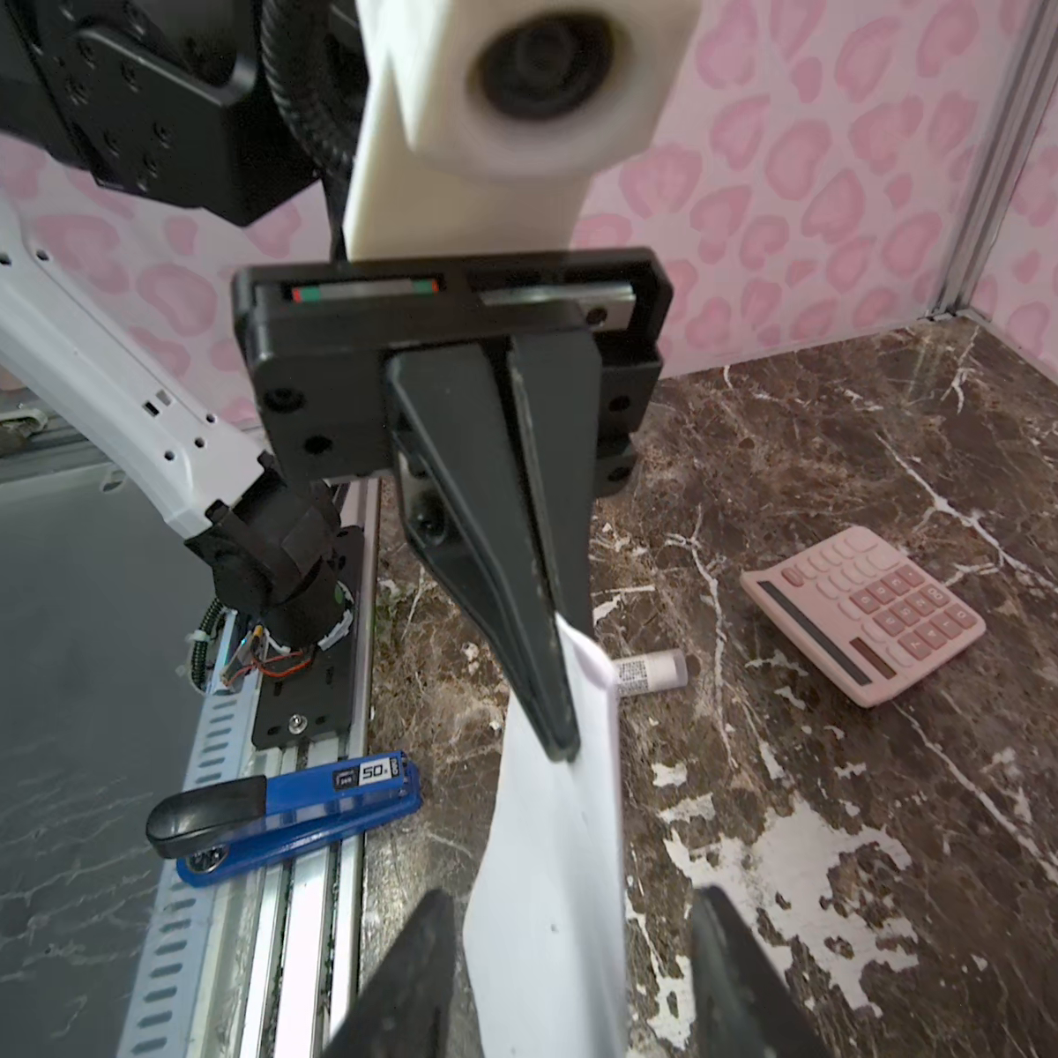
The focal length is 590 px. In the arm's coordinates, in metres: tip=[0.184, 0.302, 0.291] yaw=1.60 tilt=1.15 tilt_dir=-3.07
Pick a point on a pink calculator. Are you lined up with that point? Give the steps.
Pink calculator: at (869, 614)
Spot straight below the gripper: (568, 882)
Error right in the image ≈ 0.192 m
Error up in the image ≈ 0.203 m
Image right, in the arm's axes = (cos(yaw), sin(yaw)) = (cos(1.60), sin(1.60)) = (-0.029, 1.000)
Image up, in the arm's axes = (-sin(yaw), cos(yaw)) = (-1.000, -0.029)
Move = error right × image right + error up × image up = 0.192 × (-0.029, 1.000) + 0.203 × (-1.000, -0.029) = (-0.209, 0.186) m
Goal = tip + move = (0.184, 0.302) + (-0.209, 0.186) = (-0.025, 0.488) m
Distance to move = √((-0.209)² + 0.186²) = 0.280 m
Lined up (within 0.02 m)? 0.280 ≥ 0.02, so no
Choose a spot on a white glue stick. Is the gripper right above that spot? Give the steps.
White glue stick: at (658, 670)
Spot straight below the gripper: (568, 882)
Error right in the image ≈ 0.036 m
Error up in the image ≈ 0.170 m
Image right, in the arm's axes = (cos(yaw), sin(yaw)) = (cos(1.60), sin(1.60)) = (-0.029, 1.000)
Image up, in the arm's axes = (-sin(yaw), cos(yaw)) = (-1.000, -0.029)
Move = error right × image right + error up × image up = 0.036 × (-0.029, 1.000) + 0.170 × (-1.000, -0.029) = (-0.171, 0.031) m
Goal = tip + move = (0.184, 0.302) + (-0.171, 0.031) = (0.013, 0.333) m
Distance to move = √((-0.171)² + 0.031²) = 0.174 m
Lined up (within 0.02 m)? 0.174 ≥ 0.02, so no
